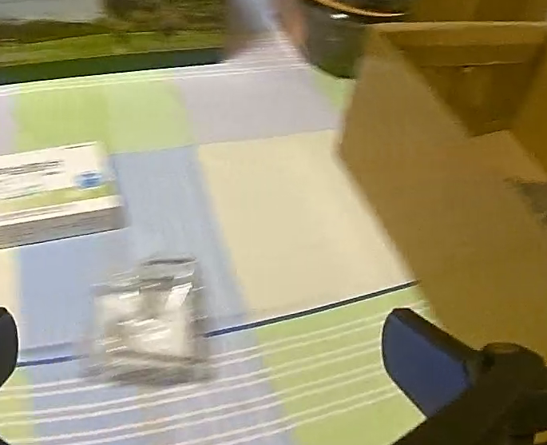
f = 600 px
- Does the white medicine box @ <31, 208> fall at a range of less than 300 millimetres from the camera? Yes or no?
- No.
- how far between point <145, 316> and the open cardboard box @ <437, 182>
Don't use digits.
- Two hundred two millimetres.
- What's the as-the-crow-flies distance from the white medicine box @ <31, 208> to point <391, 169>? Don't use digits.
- Two hundred fifty-two millimetres.
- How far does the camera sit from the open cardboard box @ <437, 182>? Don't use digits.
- Three hundred seventy-five millimetres.
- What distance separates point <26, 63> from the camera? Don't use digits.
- Four hundred eighty-two millimetres.
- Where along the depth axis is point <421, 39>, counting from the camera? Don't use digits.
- Four hundred thirty-one millimetres.
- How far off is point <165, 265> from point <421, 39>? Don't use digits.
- Two hundred fifty-two millimetres.
